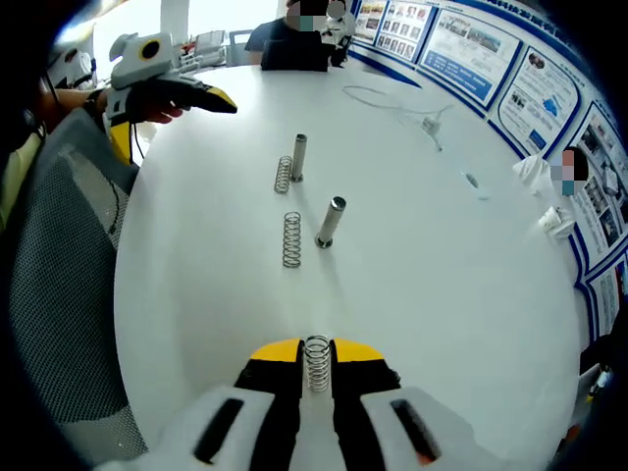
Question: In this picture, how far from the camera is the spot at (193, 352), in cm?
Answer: 12.7 cm.

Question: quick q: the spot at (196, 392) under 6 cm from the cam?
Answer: No.

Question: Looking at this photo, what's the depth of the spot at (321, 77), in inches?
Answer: 19.4 in.

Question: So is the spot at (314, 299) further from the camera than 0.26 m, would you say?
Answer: No.

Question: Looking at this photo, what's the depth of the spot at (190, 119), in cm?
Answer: 28.1 cm.

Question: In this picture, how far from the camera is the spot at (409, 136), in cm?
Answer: 35.9 cm.

